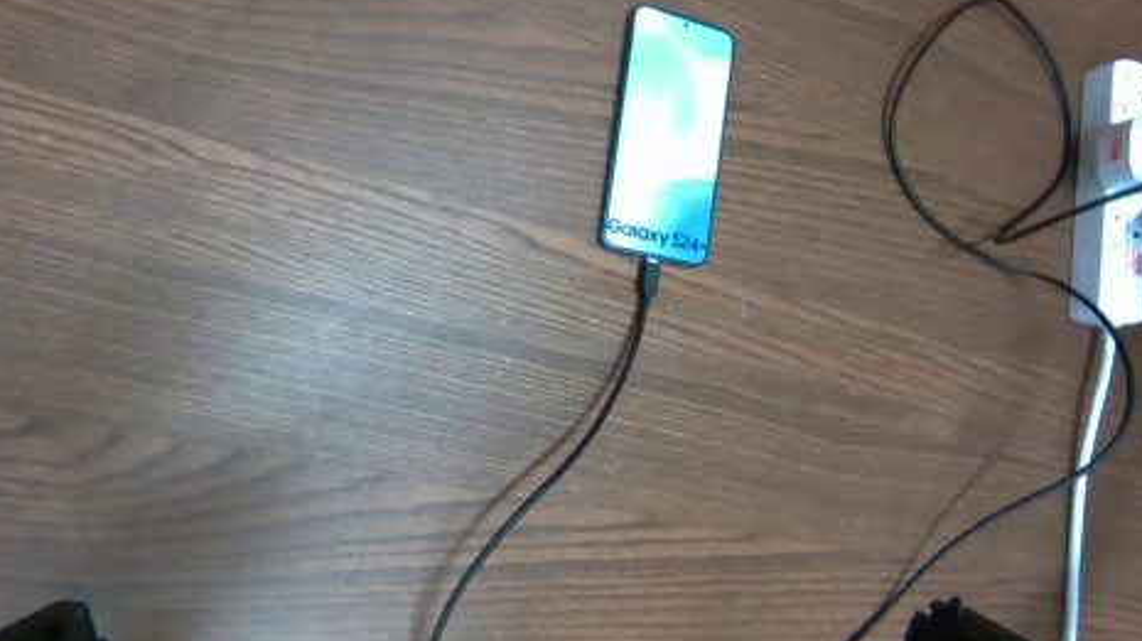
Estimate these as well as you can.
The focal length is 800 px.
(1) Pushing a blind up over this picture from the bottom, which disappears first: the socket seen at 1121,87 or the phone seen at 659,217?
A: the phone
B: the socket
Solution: A
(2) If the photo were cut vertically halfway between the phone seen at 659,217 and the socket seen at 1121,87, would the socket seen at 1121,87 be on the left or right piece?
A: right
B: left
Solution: A
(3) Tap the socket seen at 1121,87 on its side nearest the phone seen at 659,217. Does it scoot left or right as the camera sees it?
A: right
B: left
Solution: A
